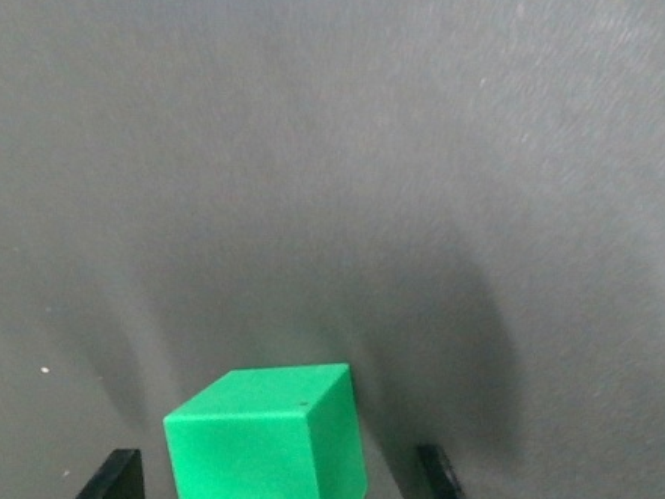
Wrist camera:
[request] How distant is the point at column 450, row 65 from the point at column 275, row 6? (Unit: centimetres) Format: JSON
[reply] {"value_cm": 5}
[request] How long would a straight line from the point at column 50, row 300 to the point at column 291, row 453 be? (Unit: centimetres) Format: JSON
[reply] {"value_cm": 10}
[request] What depth would a depth sensor at the camera report for the point at column 291, row 453? (Unit: centimetres) Format: JSON
[reply] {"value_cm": 12}
[request] Roughly how much farther back than the point at column 371, row 312 is the point at column 50, row 300? (Unit: centimetres) Format: JSON
[reply] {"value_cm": 3}
[request] How far from the camera would you say the point at column 450, row 65 is? (Unit: centimetres) Format: JSON
[reply] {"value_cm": 14}
[request] Which lies at the greater depth: the point at column 70, row 244 or the point at column 275, row 6? Format: JSON
[reply] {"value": "point at column 70, row 244"}
[request] Find the depth of the point at column 85, row 85. (Unit: centimetres) Format: JSON
[reply] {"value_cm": 17}
